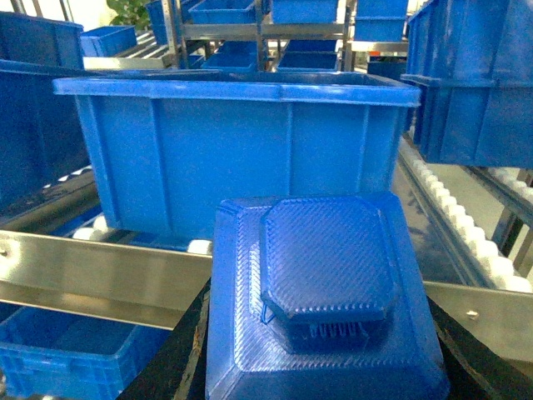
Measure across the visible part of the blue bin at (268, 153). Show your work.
Real span: about 31.6 cm
Edges: (92, 163), (398, 146)
Span in pixels = sqrt((398 - 92)^2 + (163 - 146)^2) = 306 px
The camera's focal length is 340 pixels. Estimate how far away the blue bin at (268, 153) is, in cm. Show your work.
Depth = focal length * real span / span in pixels = 340 * 31.6 / 306 = 35.1 cm
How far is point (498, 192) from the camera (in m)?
0.64
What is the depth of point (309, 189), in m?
0.33
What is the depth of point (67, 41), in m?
1.19
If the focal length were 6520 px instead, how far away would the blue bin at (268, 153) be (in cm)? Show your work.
Depth = focal length * real span / span in pixels = 6520 * 31.6 / 306 = 673.3 cm
